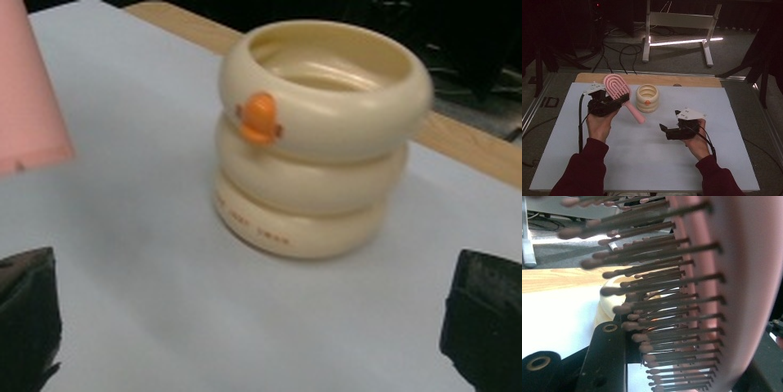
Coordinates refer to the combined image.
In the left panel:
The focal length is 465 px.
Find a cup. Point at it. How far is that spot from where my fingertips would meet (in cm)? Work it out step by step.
Where the fingertips would meet: pixel (240, 276), depth ≈ 11.2 cm
Cup: pixel (322, 139), depth ≈ 19.9 cm
Forward = object depth - fingertip depth = 19.9 - 11.2 = 8.7 cm
Right of the fingertips ≈ 4.2 cm
Down from the fingertips ≈ -5.3 cm
Distance = sqrt(forward^2 + right^2 + down^2) = sqrt(8.7^2 + 4.2^2 + (-5.3)^2) = 11.0 cm
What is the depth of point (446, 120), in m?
0.412
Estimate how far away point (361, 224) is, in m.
0.246
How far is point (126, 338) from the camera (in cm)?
22.3
